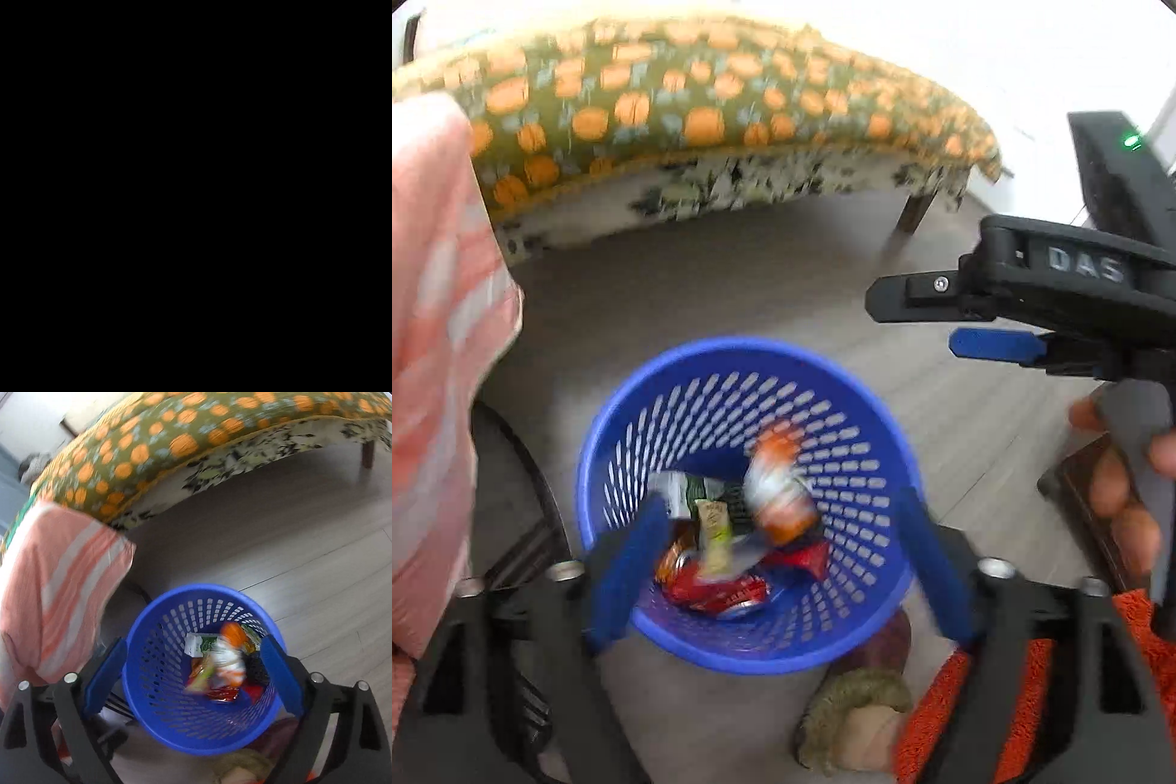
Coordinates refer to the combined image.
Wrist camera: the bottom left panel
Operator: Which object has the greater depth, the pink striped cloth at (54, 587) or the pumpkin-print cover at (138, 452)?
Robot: The pumpkin-print cover is further.
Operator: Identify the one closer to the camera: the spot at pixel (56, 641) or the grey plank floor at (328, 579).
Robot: Closer: the spot at pixel (56, 641)
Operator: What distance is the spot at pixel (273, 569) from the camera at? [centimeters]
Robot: I'd say 48.4 centimeters.
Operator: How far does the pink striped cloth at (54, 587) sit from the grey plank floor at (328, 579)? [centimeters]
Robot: Estimated: 59.8 centimeters.
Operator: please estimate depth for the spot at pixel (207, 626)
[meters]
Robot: That's 0.420 meters.
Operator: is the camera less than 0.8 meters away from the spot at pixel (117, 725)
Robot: yep
